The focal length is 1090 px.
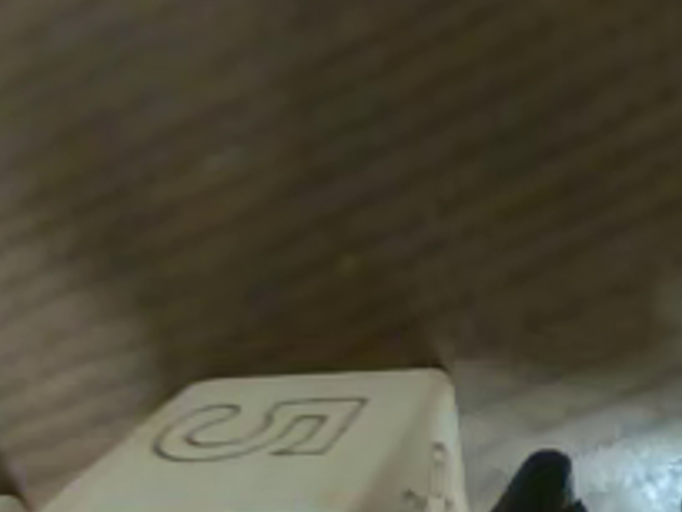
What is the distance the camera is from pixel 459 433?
12.2 centimetres

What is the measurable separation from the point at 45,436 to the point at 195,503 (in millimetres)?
44

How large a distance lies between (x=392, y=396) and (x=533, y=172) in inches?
1.06

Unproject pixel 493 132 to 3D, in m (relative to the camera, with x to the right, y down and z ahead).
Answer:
(0.015, -0.013, 0.111)

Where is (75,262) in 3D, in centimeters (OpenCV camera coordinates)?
(-2.8, 0.0, 13.2)

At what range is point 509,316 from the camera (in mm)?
117

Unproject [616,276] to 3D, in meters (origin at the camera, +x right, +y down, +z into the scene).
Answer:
(0.028, 0.002, 0.111)

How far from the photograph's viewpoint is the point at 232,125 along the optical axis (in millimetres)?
121

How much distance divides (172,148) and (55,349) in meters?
0.028

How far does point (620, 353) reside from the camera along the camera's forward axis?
11.4cm

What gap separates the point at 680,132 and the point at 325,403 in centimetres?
4.6

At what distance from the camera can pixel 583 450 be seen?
118 millimetres

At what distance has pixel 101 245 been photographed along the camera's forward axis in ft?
0.427

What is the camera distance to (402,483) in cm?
10.5

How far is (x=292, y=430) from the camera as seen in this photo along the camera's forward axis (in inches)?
4.44

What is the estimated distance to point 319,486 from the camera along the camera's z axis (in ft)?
0.327

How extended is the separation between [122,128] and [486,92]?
1.58 inches

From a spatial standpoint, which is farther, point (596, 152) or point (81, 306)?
point (81, 306)

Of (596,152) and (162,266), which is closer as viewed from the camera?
(596,152)
